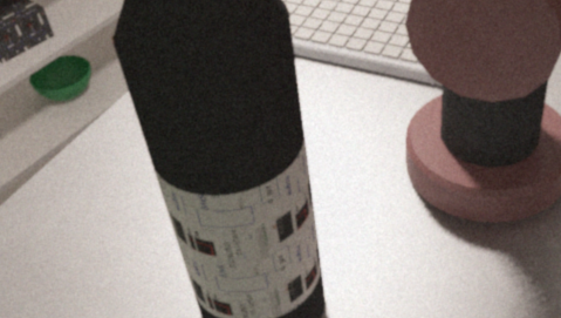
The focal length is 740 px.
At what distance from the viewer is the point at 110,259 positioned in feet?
1.913

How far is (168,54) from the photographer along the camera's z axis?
345mm

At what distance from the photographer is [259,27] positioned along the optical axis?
352mm

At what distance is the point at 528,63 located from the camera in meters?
0.461

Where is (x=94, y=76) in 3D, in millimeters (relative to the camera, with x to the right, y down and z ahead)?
(-465, -206, 1926)

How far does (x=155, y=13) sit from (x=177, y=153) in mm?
75

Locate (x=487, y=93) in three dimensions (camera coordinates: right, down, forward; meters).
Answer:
(0.139, -0.044, 0.491)

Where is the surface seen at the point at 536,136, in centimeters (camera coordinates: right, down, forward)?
(19.7, -1.7, 55.7)

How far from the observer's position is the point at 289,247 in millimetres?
443

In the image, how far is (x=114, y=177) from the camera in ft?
2.138

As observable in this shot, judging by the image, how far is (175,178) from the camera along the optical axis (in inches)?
15.76

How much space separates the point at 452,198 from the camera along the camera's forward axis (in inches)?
21.90

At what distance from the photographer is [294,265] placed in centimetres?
45.6
